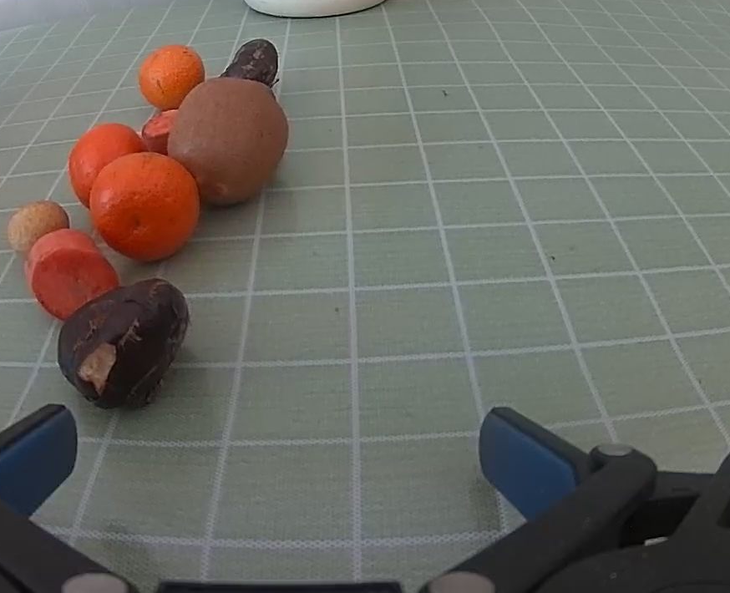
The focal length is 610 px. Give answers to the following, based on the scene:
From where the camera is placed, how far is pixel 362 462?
170 mm

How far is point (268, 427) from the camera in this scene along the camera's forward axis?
17.9 centimetres

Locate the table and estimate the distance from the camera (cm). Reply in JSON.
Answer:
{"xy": [589, 214], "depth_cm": 25.3}

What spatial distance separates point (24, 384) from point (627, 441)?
19.6cm

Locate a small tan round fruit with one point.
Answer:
[39,227]

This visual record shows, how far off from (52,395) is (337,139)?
0.186 m

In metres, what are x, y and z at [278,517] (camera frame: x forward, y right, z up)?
(0.157, -0.022, -0.059)

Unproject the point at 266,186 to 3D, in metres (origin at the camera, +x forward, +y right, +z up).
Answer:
(0.275, -0.044, 0.050)

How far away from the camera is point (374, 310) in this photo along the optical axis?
21.6 cm

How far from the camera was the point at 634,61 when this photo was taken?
1.237 ft

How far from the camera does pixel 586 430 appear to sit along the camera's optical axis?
174mm

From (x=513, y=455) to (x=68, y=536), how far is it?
0.119 meters

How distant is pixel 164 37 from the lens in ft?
1.431

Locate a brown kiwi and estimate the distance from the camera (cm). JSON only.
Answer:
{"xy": [229, 139], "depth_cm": 23.9}

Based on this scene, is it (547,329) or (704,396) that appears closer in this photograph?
(704,396)

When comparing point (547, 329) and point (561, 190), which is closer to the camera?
point (547, 329)

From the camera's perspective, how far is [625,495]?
0.077 m

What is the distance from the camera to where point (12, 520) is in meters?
0.063

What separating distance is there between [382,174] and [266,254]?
73mm

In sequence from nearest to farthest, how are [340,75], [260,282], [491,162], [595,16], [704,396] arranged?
[704,396] → [260,282] → [491,162] → [340,75] → [595,16]
